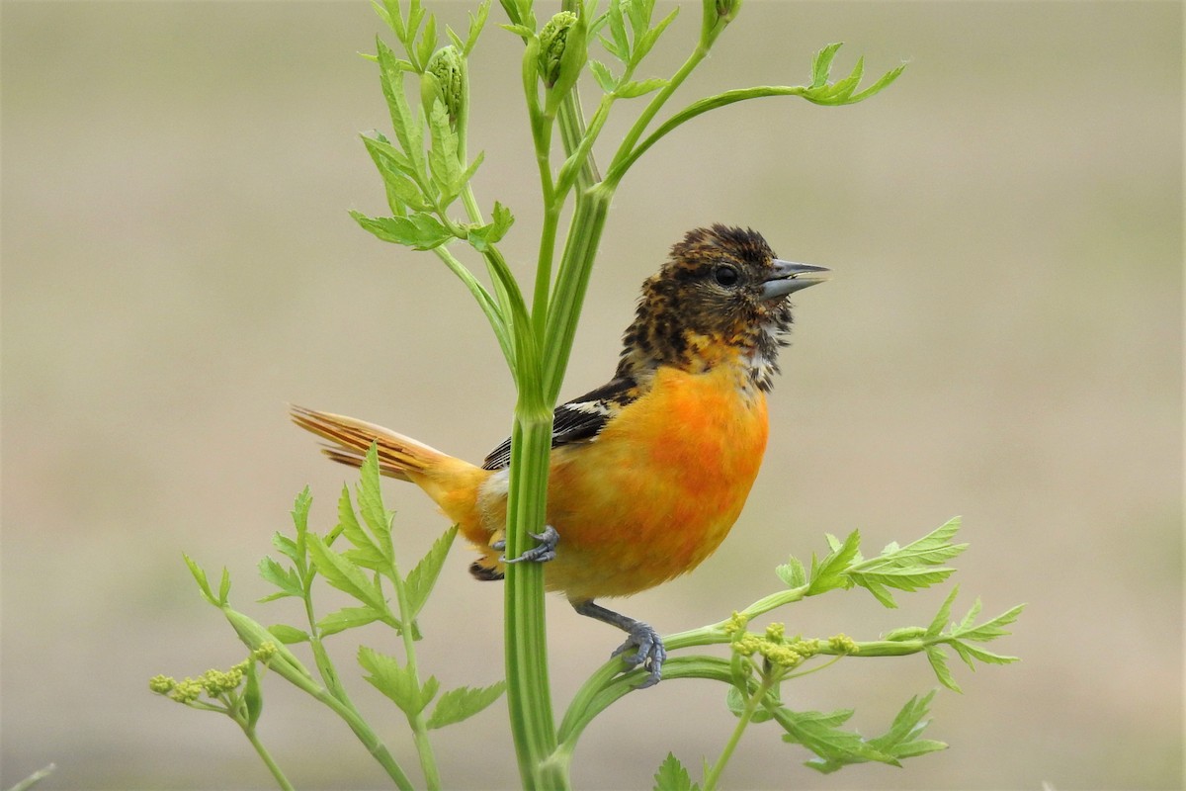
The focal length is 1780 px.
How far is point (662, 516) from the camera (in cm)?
48.8
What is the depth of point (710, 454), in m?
0.50
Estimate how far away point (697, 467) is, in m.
0.49
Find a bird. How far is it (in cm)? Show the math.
Position in the image: (633, 438)
Opposite edges: (470, 571), (822, 277)
Span in pixels = √((822 - 470)² + (571 - 277)²) = 459 px
Physical span ≈ 13.2 cm
Depth = focal length · physical span / span in pixels = 1780 · 13.2 / 459 = 51.2 cm
